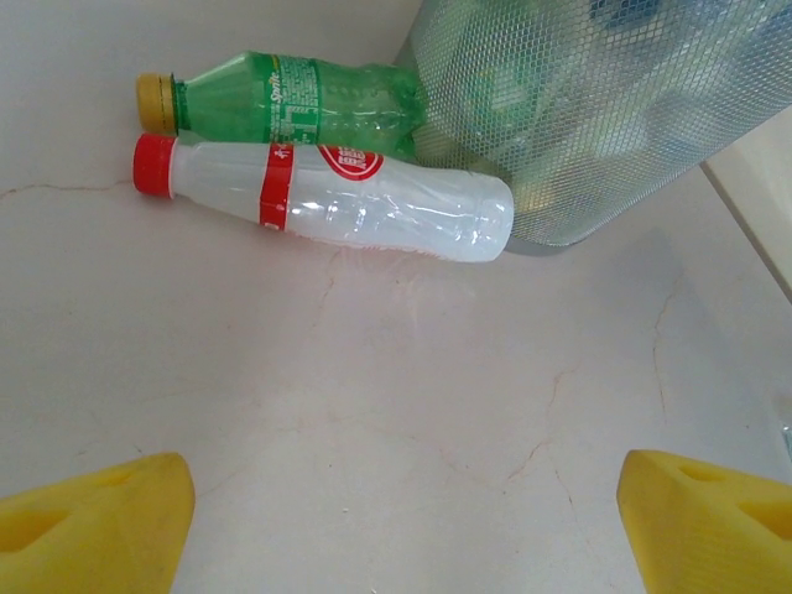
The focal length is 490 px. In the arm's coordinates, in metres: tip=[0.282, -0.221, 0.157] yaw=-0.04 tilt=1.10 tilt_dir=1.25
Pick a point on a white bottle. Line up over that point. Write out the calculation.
White bottle: at (371, 210)
Spot straight below the gripper: (246, 550)
Error right in the image ≈ 0.031 m
Error up in the image ≈ 0.156 m
Image right, in the arm's axes = (cos(yaw), sin(yaw)) = (cos(-0.04), sin(-0.04)) = (0.999, -0.040)
Image up, in the arm's axes = (-sin(yaw), cos(yaw)) = (0.040, 0.999)
Move = error right · image right + error up · image up = 0.031 · (0.999, -0.040) + 0.156 · (0.040, 0.999) = (0.037, 0.155) m
New position = tip + move = (0.282, -0.221) + (0.037, 0.155) = (0.319, -0.066) m
Length of the move = √(0.037² + 0.155²) = 0.159 m
Already lined up (within 0.02 m)? 0.159 ≥ 0.02, so no
